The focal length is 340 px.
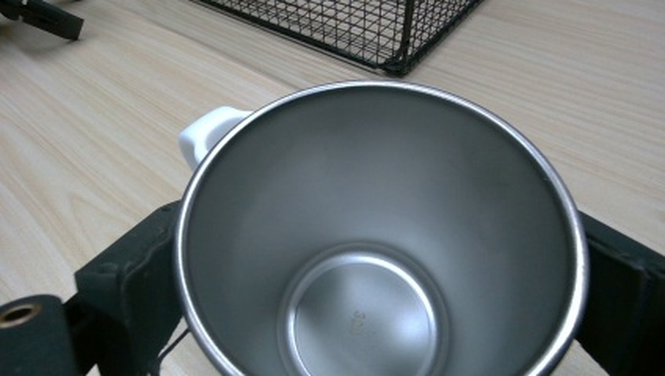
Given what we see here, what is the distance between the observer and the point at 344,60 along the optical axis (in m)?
0.284

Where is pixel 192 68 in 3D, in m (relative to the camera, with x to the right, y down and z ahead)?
(-0.119, -0.102, 0.289)

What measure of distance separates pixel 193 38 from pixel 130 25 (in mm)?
79

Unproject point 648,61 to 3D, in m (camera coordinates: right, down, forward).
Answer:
(0.248, -0.099, 0.266)

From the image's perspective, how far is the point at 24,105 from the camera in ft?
0.887

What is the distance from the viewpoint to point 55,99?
27.3 cm

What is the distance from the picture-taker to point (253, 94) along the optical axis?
0.263 metres

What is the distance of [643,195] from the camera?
7.56 inches

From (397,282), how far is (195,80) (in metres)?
0.249

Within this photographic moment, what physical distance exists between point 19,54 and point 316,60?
0.282 m

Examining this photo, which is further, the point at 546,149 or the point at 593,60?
the point at 593,60

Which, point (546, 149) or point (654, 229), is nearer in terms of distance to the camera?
point (654, 229)

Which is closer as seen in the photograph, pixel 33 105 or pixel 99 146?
pixel 99 146

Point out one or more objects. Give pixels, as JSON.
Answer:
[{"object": "white handle", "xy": [204, 132]}]

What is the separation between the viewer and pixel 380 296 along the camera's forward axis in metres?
0.100

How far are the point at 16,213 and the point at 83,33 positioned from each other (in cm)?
22.2

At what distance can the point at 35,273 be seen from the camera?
179mm

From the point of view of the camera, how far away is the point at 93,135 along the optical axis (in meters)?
0.244
